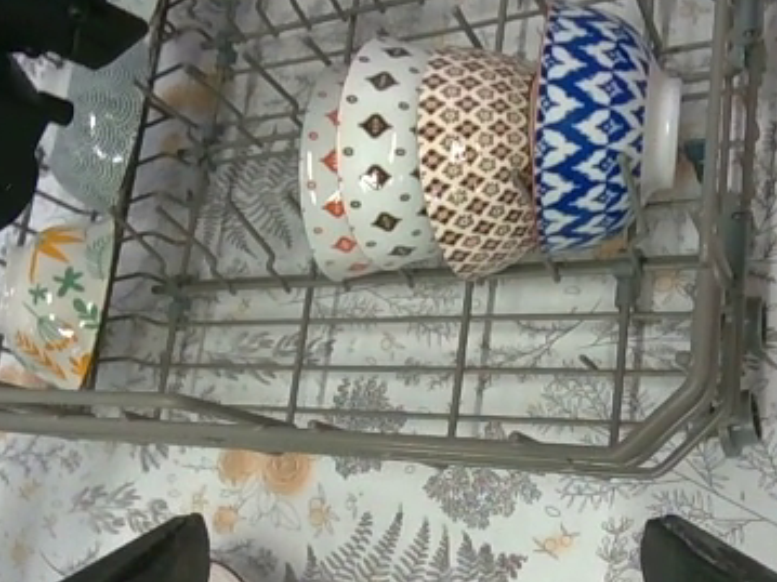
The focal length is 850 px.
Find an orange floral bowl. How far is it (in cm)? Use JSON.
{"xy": [53, 306], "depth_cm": 50.1}
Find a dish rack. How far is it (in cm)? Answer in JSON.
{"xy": [596, 362], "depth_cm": 45.9}
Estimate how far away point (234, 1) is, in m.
0.628
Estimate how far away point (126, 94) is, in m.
0.532
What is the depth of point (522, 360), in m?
0.479
